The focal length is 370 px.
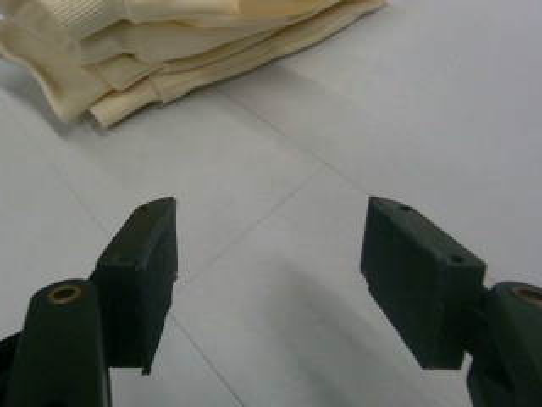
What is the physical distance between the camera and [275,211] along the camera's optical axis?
16.0cm

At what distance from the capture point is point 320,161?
17.4cm

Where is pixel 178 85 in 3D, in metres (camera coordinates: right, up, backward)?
(-0.049, 0.062, -0.189)

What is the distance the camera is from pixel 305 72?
0.681 ft

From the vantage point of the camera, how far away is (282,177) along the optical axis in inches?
6.67

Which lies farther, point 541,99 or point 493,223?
point 541,99

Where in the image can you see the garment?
(166,51)

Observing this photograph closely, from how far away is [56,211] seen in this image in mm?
163

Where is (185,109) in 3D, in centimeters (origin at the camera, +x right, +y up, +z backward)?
(-4.6, 5.0, -19.4)

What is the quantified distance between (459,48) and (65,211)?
0.741ft

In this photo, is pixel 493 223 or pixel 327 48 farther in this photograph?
pixel 327 48

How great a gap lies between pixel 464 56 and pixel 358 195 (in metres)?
0.114

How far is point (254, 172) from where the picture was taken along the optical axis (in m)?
0.171

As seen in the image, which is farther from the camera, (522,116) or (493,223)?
(522,116)

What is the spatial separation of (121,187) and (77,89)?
0.062m

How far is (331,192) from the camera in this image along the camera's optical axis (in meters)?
0.165

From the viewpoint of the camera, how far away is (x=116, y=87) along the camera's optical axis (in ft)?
0.601

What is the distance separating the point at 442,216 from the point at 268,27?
124mm
